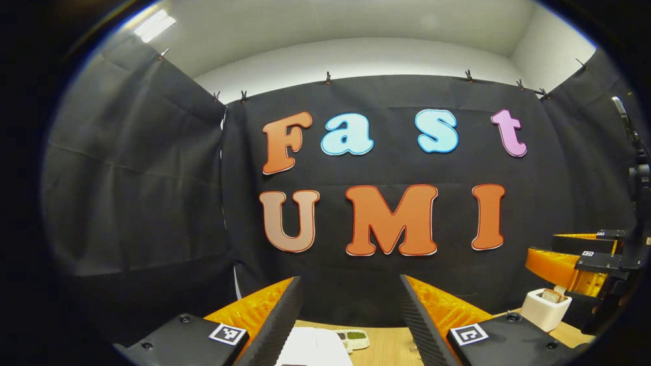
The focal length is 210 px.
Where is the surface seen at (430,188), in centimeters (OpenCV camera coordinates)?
(38.7, 1.7, 69.5)

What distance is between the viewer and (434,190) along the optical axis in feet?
2.258

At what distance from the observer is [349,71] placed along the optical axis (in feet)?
3.716

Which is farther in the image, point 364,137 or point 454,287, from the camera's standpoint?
point 364,137

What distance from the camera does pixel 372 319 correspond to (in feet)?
2.198

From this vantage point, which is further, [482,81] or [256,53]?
[256,53]

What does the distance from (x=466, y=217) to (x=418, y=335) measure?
73.5 cm

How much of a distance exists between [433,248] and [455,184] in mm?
291

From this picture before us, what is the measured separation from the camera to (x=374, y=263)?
0.721 metres

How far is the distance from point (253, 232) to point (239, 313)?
1022mm

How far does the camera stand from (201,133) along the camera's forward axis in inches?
38.89

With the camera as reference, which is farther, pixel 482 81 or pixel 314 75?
pixel 314 75

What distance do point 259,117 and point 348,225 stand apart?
0.875 meters

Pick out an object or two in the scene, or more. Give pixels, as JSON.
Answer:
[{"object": "wooden table", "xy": [387, 365]}, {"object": "white chopstick holder", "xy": [546, 310]}]

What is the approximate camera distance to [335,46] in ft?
4.051

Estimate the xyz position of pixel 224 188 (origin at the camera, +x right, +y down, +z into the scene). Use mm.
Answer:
(-576, 23, 1076)

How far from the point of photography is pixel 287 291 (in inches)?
4.51

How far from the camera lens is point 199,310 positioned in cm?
65.3
